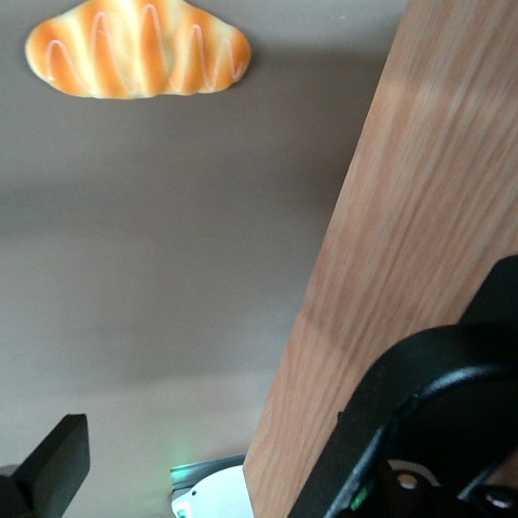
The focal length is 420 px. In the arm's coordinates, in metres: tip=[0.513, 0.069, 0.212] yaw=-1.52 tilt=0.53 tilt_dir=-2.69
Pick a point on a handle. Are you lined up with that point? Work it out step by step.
Handle: at (495, 367)
Spot straight below the gripper: (160, 172)
Error right in the picture ≈ 0.061 m
Error up in the picture ≈ 0.063 m (as if seen from straight overhead; perspective puts the point's pixel below the landing spot)
Picture right, in the arm's axes = (cos(yaw), sin(yaw)) = (cos(-1.52), sin(-1.52)) = (0.051, -0.999)
Picture up, in the arm's axes = (-sin(yaw), cos(yaw)) = (0.999, 0.051)
Move = error right · picture right + error up · picture up = 0.061 · (0.051, -0.999) + 0.063 · (0.999, 0.051) = (0.066, -0.058) m
New position = tip + move = (0.513, 0.069) + (0.066, -0.058) = (0.579, 0.011) m
Distance to move = √(0.066² + (-0.058)²) = 0.088 m
Lined up (within 0.02 m)? 0.088 ≥ 0.02, so no
